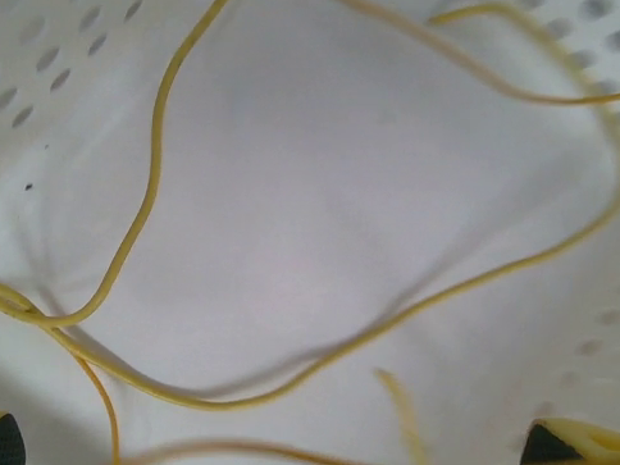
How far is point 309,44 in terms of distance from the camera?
0.185 metres

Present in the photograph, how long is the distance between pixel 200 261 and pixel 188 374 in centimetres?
3.9

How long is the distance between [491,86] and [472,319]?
92 mm

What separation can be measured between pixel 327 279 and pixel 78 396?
9.4 centimetres

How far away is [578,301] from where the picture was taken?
0.218 metres

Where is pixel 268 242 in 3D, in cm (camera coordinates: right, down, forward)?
(-1.5, 0.4, 17.9)

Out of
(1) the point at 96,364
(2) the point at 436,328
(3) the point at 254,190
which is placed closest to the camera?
(1) the point at 96,364

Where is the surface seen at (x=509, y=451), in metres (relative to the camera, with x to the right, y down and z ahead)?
(0.079, 0.088, 0.203)

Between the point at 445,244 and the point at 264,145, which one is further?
the point at 445,244

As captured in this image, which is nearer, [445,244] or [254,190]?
[254,190]

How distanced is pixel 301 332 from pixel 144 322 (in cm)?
5.6

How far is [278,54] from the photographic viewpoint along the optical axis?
0.594ft

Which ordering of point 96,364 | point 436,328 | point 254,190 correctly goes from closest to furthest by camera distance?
point 96,364
point 254,190
point 436,328

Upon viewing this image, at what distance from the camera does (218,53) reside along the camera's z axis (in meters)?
0.173

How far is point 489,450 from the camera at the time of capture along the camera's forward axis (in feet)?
0.665

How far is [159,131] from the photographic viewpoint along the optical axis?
0.548 feet

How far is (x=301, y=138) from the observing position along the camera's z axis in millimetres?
183

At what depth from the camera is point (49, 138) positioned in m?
0.150

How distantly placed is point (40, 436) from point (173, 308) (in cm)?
5.9

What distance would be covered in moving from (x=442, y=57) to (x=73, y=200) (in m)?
0.145

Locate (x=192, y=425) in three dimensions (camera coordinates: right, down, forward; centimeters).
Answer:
(-4.1, 6.7, 16.9)

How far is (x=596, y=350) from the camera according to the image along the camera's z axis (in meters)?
0.210
